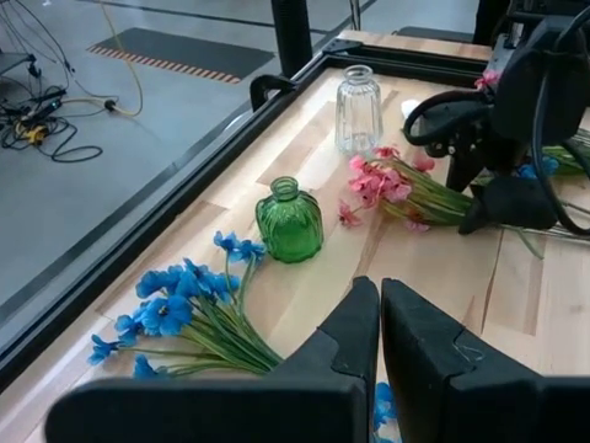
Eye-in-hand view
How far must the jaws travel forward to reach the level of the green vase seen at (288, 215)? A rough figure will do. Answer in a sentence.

Along the tool axis, the green vase seen at (288, 215) sits beyond the tool tip by 11 in.

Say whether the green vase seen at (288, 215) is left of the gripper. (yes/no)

yes

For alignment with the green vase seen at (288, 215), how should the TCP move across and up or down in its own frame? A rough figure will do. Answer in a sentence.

Aligning the claw with the green vase seen at (288, 215) in the tool frame takes 3 in left and 3 in down.

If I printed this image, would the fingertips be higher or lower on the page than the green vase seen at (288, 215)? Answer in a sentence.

In the image, the fingertips appear lower than the green vase seen at (288, 215).

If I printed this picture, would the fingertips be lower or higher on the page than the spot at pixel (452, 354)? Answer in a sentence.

In the picture, the fingertips appear higher than the spot at pixel (452, 354).

